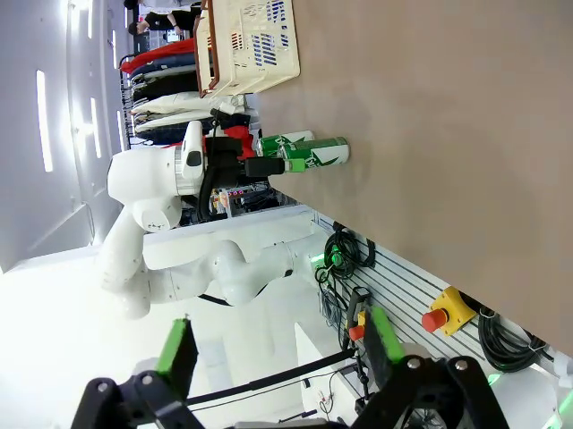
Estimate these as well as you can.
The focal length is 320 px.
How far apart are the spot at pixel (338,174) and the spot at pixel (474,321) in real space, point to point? around 40.6 cm
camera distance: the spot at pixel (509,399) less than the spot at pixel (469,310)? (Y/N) Y
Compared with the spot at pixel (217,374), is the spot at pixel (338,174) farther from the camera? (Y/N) N
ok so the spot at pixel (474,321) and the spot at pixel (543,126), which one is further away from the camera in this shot the spot at pixel (474,321)
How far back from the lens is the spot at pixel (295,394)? around 233.0 cm
